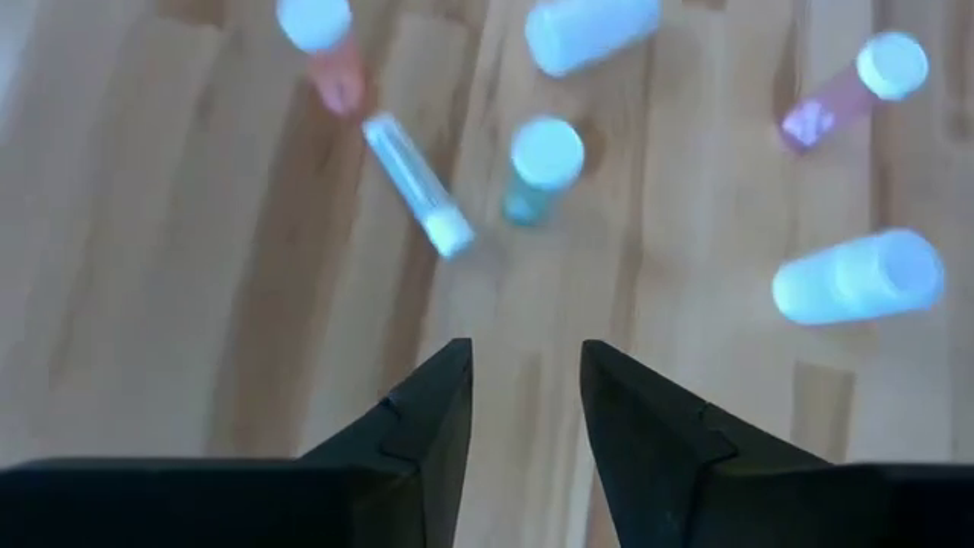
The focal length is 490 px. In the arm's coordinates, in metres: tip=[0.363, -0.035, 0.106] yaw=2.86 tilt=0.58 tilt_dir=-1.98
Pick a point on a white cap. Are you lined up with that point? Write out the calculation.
White cap: at (539, 165)
Spot straight below the gripper: (491, 378)
Error right in the image ≈ 0.013 m
Error up in the image ≈ 0.077 m
Image right, in the arm's axes = (cos(yaw), sin(yaw)) = (cos(2.86), sin(2.86)) = (-0.961, 0.278)
Image up, in the arm's axes = (-sin(yaw), cos(yaw)) = (-0.278, -0.961)
Move = error right × image right + error up × image up = 0.013 × (-0.961, 0.278) + 0.077 × (-0.278, -0.961) = (-0.034, -0.070) m
New position = tip + move = (0.363, -0.035) + (-0.034, -0.070) = (0.329, -0.105) m
Distance to move = √((-0.034)² + (-0.070)²) = 0.078 m
Lined up (within 0.02 m)? 0.078 ≥ 0.02, so no
